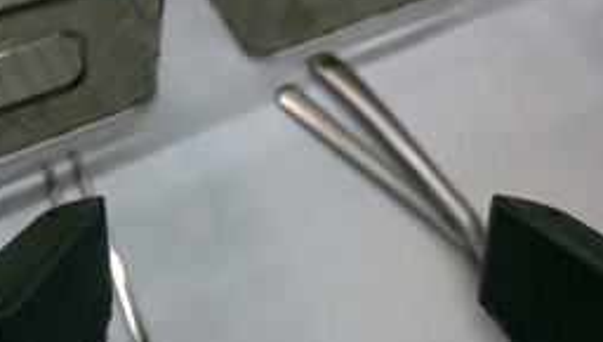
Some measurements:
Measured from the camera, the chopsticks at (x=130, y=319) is 183mm away.
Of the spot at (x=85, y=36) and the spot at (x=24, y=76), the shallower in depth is the spot at (x=85, y=36).
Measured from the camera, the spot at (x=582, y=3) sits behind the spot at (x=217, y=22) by 86mm.
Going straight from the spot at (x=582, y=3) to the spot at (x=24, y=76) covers 328mm.
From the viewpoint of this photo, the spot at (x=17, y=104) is 172mm away.
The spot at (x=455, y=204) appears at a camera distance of 238mm.
